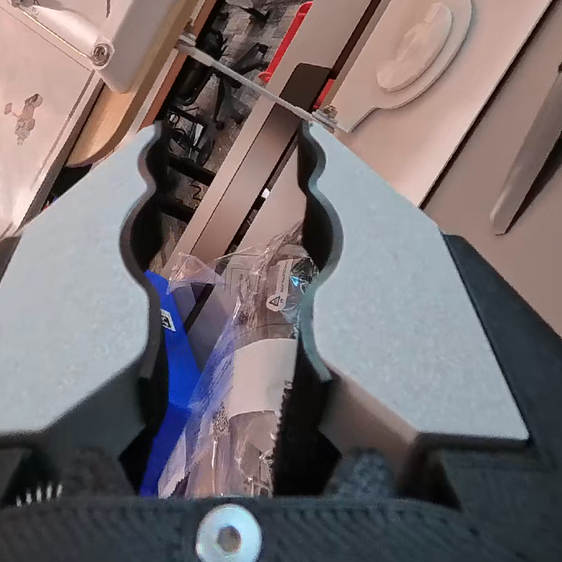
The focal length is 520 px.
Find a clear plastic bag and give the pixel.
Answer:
(244, 353)

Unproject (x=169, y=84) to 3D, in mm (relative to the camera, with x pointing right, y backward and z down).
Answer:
(-361, -1526, -631)

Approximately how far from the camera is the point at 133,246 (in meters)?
0.09

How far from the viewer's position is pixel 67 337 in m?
0.07

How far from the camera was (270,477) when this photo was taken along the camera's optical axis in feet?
0.91

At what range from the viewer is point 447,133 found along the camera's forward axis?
0.901ft

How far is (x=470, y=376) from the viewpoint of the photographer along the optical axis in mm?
75

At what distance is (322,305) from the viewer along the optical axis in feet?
0.27

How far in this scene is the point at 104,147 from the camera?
26.3 centimetres

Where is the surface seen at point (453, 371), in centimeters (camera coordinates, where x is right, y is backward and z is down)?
(2.2, -7.5, 1.1)

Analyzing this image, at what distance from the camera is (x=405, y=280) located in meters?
0.09
